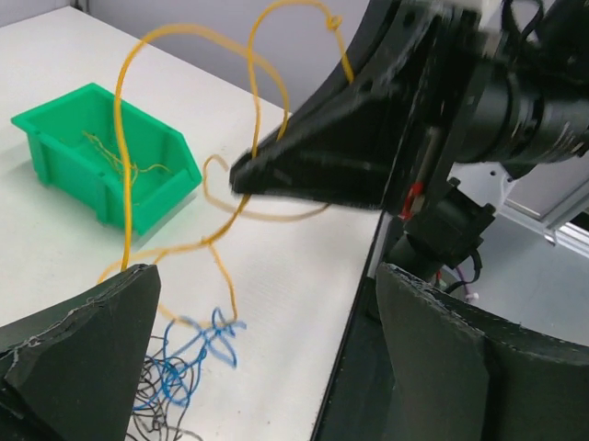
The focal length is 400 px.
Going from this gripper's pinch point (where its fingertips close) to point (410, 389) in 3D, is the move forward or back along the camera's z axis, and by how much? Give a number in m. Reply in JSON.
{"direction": "back", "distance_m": 0.034}

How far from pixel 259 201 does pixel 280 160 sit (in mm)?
358

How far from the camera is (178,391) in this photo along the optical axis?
1.178 ft

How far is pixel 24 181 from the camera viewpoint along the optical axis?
454mm

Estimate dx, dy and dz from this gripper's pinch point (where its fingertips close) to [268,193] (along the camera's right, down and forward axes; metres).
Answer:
(-0.003, -0.034, 0.064)

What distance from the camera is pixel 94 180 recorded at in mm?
408

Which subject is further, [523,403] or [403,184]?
[403,184]

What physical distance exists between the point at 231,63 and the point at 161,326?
56.3cm

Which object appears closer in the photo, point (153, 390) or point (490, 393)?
point (490, 393)

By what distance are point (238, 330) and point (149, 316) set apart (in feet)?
0.976

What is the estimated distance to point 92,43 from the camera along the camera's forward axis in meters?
0.689

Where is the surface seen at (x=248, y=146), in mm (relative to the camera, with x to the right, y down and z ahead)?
(-74, -118, 637)

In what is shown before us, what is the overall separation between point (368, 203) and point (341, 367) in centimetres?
26.9

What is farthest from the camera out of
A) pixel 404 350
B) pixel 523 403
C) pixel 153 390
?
pixel 153 390

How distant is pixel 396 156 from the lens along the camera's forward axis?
210mm

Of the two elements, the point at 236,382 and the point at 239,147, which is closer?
the point at 236,382

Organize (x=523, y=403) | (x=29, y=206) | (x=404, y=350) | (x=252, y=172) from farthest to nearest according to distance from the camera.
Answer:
(x=29, y=206) > (x=252, y=172) > (x=404, y=350) > (x=523, y=403)

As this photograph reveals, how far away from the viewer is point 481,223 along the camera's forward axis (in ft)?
1.458

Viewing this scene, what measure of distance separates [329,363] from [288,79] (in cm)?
54.0

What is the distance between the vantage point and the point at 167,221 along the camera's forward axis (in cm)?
48.4

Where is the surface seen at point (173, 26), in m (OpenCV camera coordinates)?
(-0.231, -0.370, 0.746)

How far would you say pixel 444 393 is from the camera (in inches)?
3.62

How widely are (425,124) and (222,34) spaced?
2.141ft

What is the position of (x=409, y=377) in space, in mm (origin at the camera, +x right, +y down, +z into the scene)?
(32, 44, 114)

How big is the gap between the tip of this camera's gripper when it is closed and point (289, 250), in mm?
370

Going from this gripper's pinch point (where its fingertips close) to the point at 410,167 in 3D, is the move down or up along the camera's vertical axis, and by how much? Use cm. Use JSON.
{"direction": "up", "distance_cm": 4.6}

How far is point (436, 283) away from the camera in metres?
0.527
